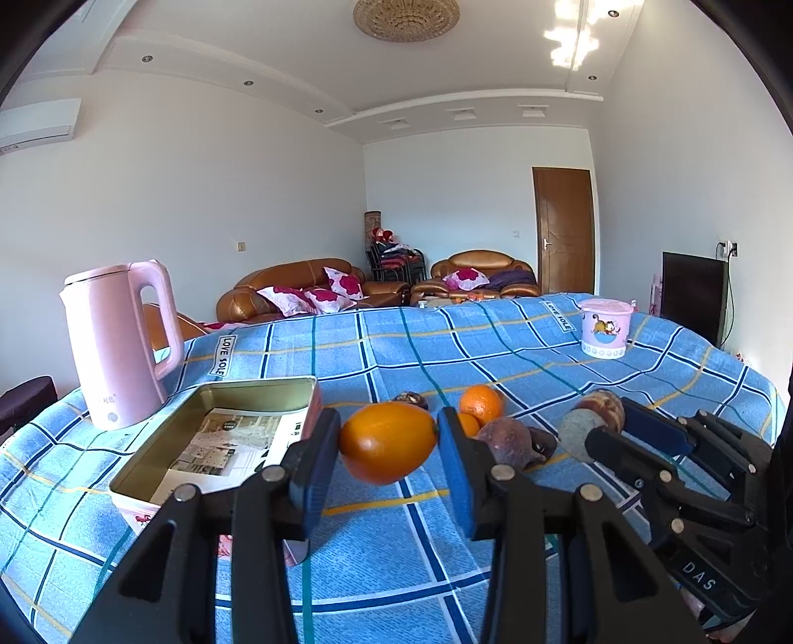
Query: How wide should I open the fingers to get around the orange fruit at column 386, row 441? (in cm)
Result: 4 centimeters
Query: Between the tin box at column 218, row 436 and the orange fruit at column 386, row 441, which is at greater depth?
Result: the tin box
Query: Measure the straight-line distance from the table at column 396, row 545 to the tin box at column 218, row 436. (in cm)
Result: 23 centimeters
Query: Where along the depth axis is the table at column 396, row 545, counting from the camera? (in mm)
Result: 160 millimeters
